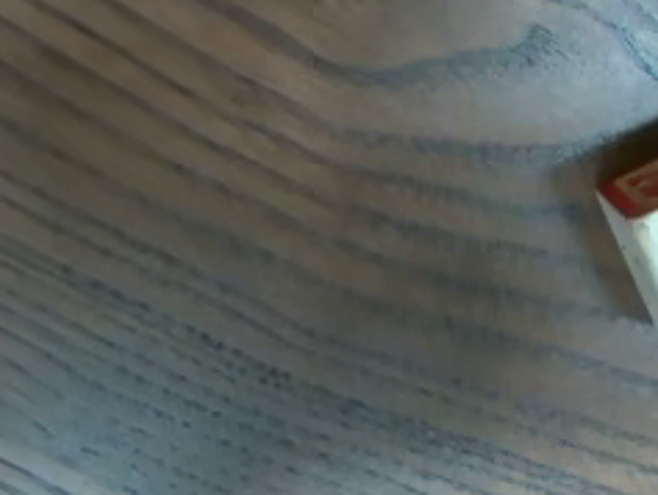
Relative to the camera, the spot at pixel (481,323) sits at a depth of 17.4 cm.
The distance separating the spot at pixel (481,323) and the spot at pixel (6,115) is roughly 9.7 cm.
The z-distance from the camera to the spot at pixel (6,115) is 17.3 cm.
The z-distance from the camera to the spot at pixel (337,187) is 17.0 cm.
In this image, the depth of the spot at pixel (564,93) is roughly 16.2 cm.
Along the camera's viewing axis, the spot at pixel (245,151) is 17.0 cm out.
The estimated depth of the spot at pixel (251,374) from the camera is 18.1 cm.
